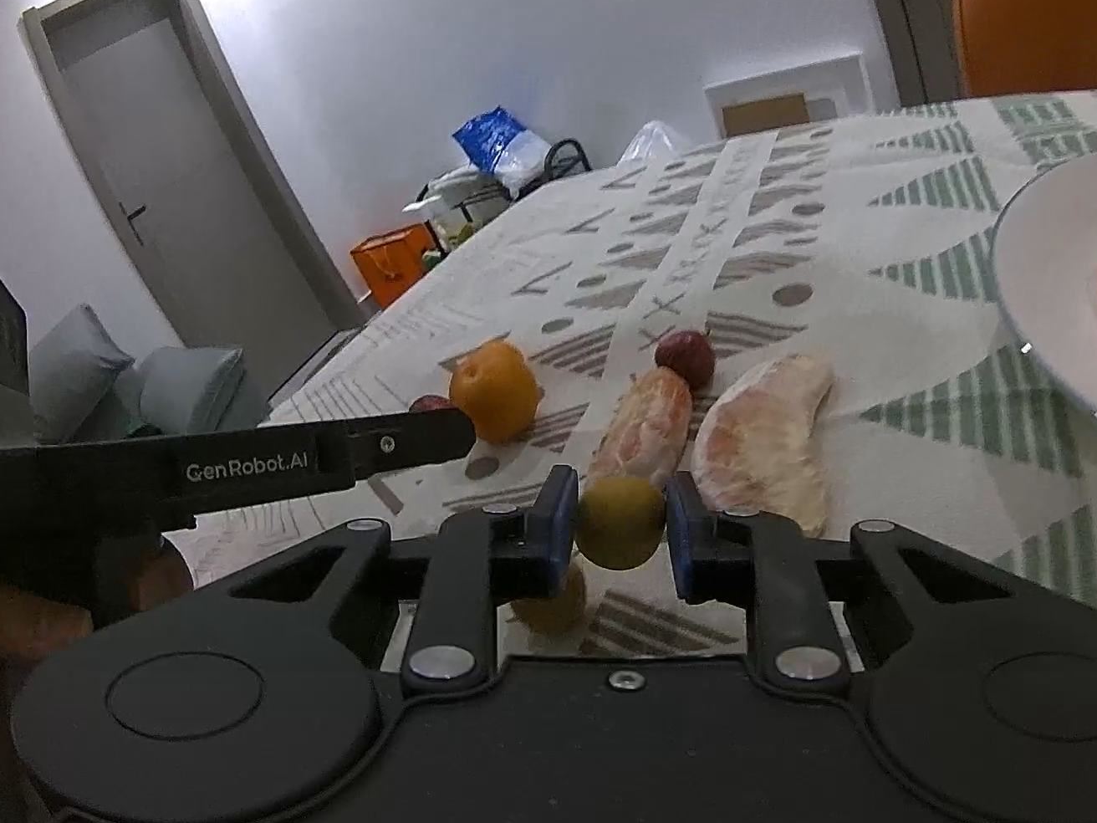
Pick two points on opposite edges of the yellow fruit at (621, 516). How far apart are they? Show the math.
True size ≈ 2.0 cm
Endpoints: (616, 571), (626, 477)
Size in the image = √((626 - 616)² + (571 - 477)²) = 95 px
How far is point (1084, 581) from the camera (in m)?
0.120
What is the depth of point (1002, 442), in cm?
16.8
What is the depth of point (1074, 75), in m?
0.498
